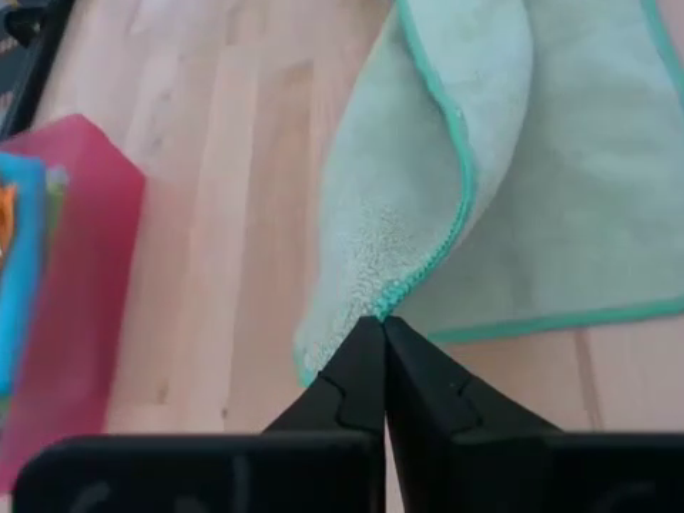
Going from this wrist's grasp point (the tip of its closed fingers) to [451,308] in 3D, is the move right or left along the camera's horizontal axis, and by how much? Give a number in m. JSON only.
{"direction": "right", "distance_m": 0.046}

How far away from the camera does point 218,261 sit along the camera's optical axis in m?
0.313

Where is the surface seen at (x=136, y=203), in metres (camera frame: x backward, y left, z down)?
(-0.368, 0.165, -0.043)

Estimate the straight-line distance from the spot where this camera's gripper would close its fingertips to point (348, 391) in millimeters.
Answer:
41

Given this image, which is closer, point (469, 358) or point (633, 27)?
point (469, 358)

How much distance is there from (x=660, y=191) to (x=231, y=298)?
24.2cm

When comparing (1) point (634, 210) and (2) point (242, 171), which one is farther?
(2) point (242, 171)

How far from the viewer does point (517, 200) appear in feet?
0.796

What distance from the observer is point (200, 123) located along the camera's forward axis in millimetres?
380

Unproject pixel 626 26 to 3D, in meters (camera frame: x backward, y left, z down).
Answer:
(-0.255, -0.158, -0.128)

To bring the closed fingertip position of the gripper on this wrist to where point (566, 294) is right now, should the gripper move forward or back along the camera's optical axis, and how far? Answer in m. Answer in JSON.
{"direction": "forward", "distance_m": 0.106}

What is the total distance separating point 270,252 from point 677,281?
216 mm

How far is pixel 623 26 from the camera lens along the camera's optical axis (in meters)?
0.256

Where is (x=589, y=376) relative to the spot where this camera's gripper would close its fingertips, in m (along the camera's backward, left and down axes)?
(-0.090, -0.098, 0.032)

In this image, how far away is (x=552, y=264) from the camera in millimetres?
223

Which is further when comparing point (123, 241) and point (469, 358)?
point (123, 241)

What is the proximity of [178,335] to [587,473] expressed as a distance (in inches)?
11.73

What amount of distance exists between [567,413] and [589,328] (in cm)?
3.9

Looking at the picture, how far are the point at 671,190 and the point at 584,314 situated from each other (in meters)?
0.072

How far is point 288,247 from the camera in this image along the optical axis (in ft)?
0.963

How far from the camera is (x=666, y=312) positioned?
0.643ft

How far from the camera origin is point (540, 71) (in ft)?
0.872

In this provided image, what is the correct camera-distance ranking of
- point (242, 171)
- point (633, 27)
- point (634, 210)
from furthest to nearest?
point (242, 171) → point (633, 27) → point (634, 210)

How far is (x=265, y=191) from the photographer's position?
0.319 meters

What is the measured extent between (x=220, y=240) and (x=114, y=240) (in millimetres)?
87

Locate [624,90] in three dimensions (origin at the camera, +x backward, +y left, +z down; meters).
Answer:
(-0.242, -0.149, -0.087)

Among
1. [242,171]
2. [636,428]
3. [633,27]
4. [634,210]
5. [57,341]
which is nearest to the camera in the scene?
[636,428]
